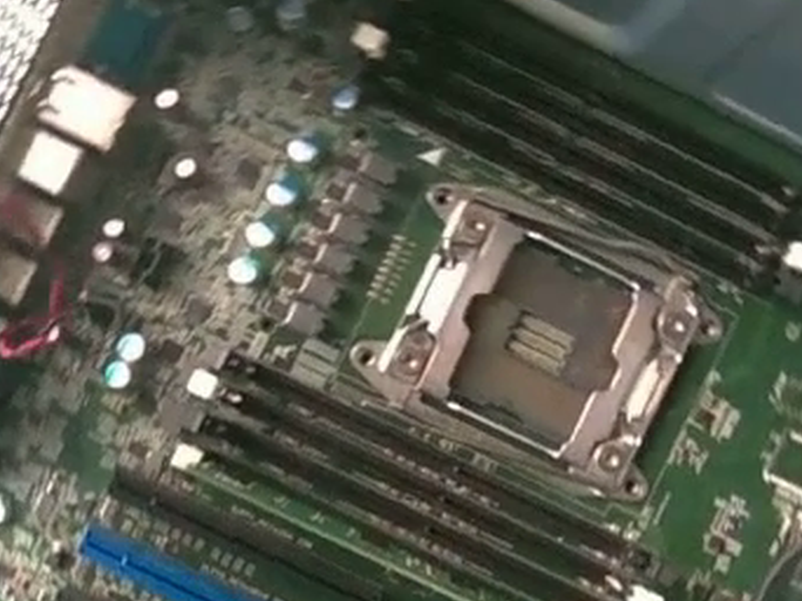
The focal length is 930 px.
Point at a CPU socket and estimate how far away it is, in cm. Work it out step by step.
Pixel: (542, 339)
Edge pixels: (416, 290), (667, 388)
Size in the image = √((667 − 416)² + (388 − 290)²) = 269 px
True size ≈ 8.5 cm
Depth = focal length × true size ÷ size in the image = 930 × 8.5 ÷ 269 = 29.4 cm
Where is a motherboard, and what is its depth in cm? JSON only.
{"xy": [467, 355], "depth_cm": 29.1}
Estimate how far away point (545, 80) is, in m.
0.293
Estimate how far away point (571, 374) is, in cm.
29.3
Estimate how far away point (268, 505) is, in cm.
28.3
